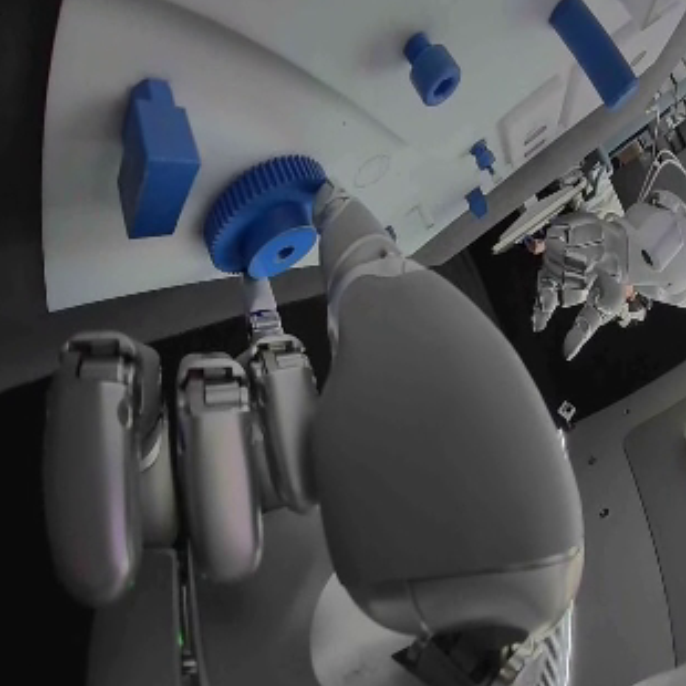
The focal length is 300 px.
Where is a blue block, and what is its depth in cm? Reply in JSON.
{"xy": [160, 160], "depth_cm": 4.8}
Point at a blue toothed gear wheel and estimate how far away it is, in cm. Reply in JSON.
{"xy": [260, 224], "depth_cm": 11.2}
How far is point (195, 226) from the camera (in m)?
0.113
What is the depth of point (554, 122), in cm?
19.4
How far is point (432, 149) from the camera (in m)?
0.159
